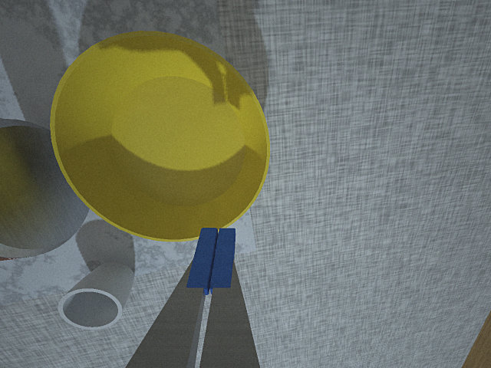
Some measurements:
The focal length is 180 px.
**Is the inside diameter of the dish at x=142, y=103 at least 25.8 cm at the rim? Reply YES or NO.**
NO.

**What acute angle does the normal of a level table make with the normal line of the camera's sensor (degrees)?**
20

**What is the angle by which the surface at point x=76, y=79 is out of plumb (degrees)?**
4

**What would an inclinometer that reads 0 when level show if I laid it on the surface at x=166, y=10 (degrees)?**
0

